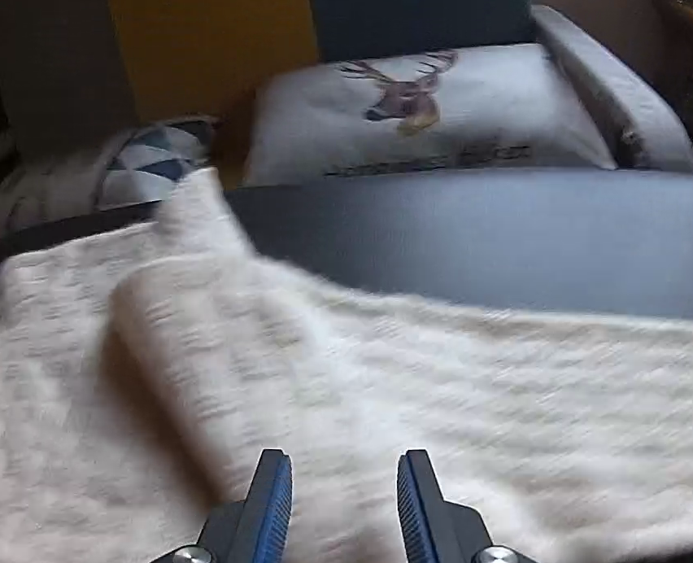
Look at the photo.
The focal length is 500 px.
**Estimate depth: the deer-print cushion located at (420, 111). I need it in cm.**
64.5

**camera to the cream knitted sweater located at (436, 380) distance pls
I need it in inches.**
9.4

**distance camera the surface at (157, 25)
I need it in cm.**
80.3

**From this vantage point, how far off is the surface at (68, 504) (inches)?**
8.5

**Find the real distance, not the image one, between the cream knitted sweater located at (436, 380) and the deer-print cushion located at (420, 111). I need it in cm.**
49.6

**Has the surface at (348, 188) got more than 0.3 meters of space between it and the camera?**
yep

